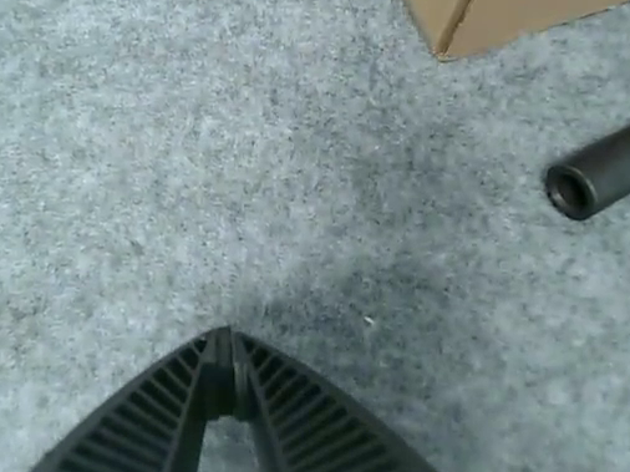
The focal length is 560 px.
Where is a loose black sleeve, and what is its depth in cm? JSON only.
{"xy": [608, 167], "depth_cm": 15.8}
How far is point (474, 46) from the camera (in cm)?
18.3
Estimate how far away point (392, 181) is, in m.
0.172
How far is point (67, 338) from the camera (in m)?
0.155
